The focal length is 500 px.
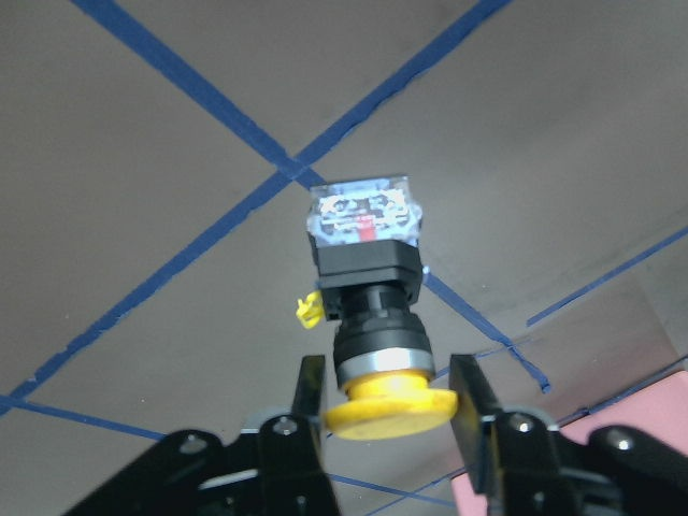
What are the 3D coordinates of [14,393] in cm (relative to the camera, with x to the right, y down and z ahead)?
(-20.4, 8.3, 30.1)

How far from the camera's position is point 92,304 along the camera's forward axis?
0.264 m

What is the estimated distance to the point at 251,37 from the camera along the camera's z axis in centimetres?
18.8

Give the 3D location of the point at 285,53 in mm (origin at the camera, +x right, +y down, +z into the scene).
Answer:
(-26, -79, 195)

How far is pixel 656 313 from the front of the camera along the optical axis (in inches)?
16.78

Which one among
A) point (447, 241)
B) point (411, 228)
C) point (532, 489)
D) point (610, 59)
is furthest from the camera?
point (447, 241)

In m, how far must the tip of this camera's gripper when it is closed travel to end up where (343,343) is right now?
0.028

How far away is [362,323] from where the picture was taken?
0.458ft

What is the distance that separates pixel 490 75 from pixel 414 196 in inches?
2.74

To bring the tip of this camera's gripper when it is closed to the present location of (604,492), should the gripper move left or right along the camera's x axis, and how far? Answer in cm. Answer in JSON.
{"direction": "right", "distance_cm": 3.8}

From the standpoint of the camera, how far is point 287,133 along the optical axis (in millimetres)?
220

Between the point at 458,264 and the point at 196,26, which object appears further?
the point at 458,264

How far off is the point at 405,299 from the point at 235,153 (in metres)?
0.113

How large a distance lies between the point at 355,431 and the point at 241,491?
0.040 metres

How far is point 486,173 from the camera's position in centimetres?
26.4

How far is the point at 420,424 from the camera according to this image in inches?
5.40

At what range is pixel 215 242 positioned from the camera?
9.97 inches

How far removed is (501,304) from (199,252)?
0.702 feet

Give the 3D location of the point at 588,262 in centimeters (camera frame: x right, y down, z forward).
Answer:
(16.3, 0.4, 34.7)

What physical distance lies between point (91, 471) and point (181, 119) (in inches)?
12.59

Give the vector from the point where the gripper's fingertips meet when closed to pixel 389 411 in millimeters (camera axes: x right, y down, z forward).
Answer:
(-2, 0, -33)

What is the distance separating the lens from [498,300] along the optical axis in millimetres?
353

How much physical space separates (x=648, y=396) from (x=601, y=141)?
1.280 feet

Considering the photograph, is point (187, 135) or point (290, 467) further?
point (187, 135)

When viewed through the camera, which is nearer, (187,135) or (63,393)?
(187,135)

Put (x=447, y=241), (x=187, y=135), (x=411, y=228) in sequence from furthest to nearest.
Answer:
(x=447, y=241)
(x=187, y=135)
(x=411, y=228)

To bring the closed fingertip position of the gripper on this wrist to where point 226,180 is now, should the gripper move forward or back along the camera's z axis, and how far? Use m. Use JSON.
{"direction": "forward", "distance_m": 0.070}
